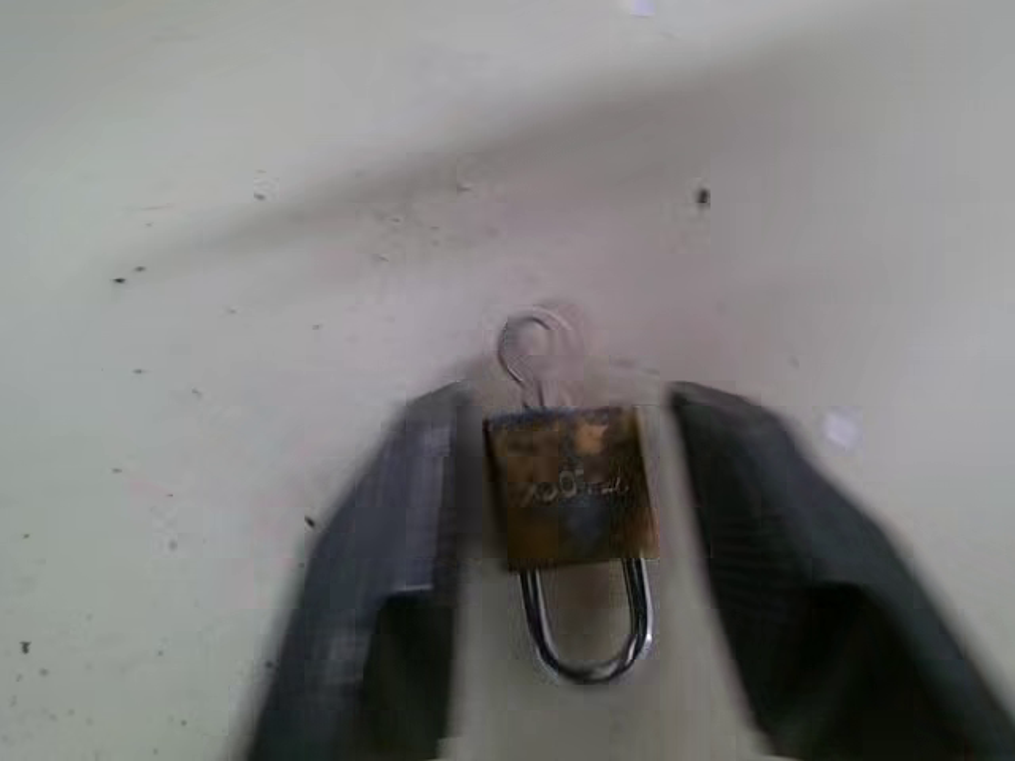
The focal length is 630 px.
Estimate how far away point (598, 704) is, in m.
0.087
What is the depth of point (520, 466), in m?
0.096
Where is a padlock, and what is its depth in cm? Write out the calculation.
Location: (565, 463)
Edge pixels: (541, 309), (602, 682)
Apparent span = √((602 − 541)² + (682 − 309)²) = 378 px
True span ≈ 6.0 cm
Distance = focal length × true span / apparent span = 630 × 6.0 / 378 = 10.0 cm
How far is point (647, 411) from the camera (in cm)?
10.7
